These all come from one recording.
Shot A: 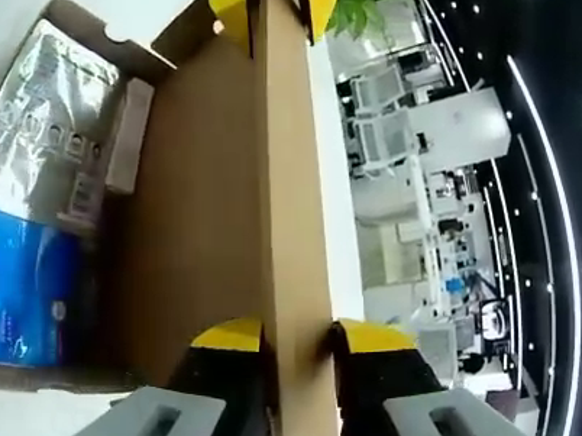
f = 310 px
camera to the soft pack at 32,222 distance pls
around 15.7 cm
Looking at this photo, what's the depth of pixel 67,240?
around 18.2 cm
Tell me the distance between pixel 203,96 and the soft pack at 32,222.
around 16.0 cm
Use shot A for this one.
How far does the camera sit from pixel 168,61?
around 25.0 cm
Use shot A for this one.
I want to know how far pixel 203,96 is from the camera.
around 20.8 cm
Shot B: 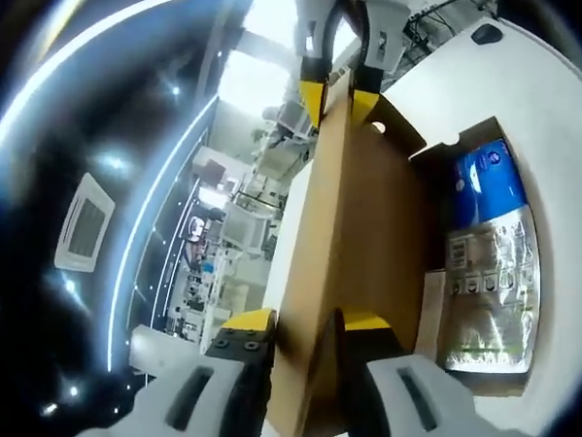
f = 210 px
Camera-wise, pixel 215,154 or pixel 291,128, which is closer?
pixel 291,128
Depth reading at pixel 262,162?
around 411.2 cm
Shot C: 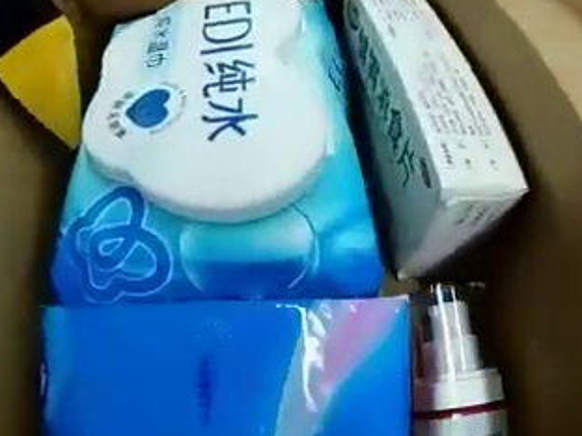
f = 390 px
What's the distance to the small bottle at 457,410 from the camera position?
around 9.9 cm
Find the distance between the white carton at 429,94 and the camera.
around 10.7 cm
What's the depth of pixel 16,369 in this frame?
around 8.6 cm
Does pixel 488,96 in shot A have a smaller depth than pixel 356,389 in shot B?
no
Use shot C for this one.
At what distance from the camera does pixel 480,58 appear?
around 11.2 cm
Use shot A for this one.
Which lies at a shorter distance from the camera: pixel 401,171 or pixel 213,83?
pixel 213,83
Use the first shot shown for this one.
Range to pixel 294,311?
around 9.9 cm
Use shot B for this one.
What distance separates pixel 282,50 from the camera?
around 322.7 cm
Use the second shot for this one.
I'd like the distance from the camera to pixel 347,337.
around 7.5 cm
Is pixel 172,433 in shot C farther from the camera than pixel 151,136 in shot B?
no
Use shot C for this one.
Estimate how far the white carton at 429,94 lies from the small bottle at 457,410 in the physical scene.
around 9.1 cm
